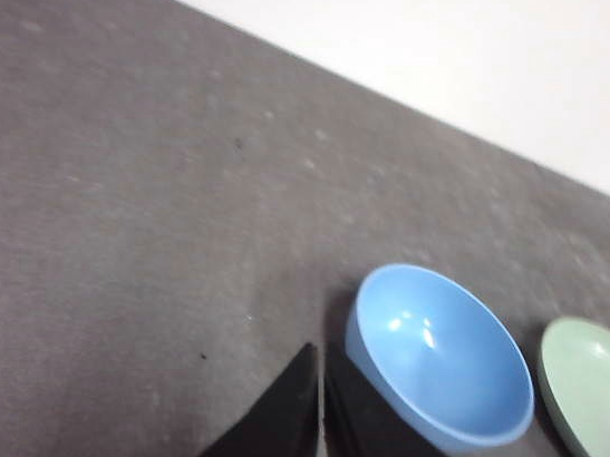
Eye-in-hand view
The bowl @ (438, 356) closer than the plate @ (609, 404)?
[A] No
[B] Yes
[B] Yes
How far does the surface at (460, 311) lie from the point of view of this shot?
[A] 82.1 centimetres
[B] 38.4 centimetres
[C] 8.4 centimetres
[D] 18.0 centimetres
[B] 38.4 centimetres
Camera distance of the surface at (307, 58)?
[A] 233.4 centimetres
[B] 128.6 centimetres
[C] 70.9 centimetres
[C] 70.9 centimetres
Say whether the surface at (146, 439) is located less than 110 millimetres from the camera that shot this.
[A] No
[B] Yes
[A] No
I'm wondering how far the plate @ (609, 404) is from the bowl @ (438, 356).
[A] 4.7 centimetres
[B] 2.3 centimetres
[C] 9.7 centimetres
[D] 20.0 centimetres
[D] 20.0 centimetres
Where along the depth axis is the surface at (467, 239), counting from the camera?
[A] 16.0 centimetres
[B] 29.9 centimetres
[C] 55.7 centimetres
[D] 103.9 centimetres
[C] 55.7 centimetres
